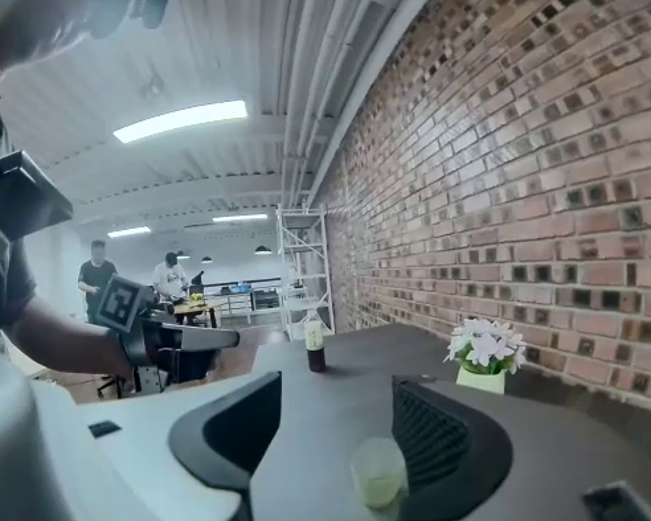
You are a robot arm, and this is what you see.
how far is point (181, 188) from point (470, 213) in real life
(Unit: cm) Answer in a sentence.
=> A straight line from point (470, 213) to point (181, 188) would be 438.4 cm long.
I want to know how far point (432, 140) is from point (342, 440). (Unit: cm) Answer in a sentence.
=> Point (432, 140) and point (342, 440) sit about 108.7 cm from each other.
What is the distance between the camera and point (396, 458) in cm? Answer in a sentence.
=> The distance between the lens and point (396, 458) is 18.9 cm.
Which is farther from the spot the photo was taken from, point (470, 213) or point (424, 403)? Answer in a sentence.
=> Between point (470, 213) and point (424, 403), the more distant from the lens is point (470, 213).
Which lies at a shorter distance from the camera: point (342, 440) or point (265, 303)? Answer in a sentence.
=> From the camera's viewpoint, the closer of point (342, 440) and point (265, 303) is point (342, 440).
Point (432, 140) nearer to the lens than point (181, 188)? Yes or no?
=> yes
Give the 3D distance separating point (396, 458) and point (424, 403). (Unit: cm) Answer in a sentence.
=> Measured in 3D, the distance from point (396, 458) to point (424, 403) is 24.0 cm.
